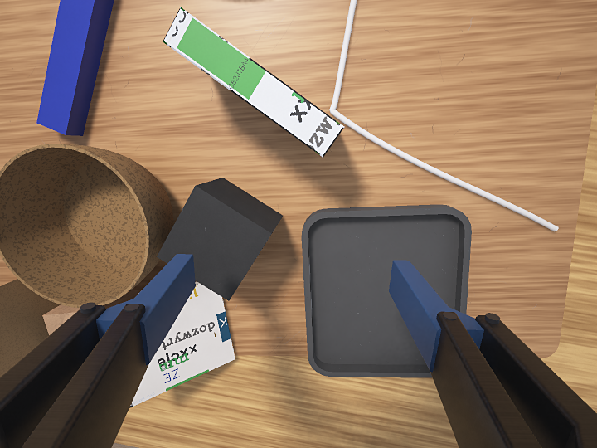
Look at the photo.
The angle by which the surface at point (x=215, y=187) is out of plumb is 0°.
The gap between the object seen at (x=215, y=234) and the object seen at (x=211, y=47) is 5.6 cm.
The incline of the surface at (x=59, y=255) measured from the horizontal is 78°.
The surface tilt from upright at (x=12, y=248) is 1°.
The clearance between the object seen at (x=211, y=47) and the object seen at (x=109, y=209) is 7.7 cm.
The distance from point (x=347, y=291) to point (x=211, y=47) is 19.0 cm.
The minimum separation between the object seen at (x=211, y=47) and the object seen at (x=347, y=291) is 4.0 cm.
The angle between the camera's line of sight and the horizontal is 76°.
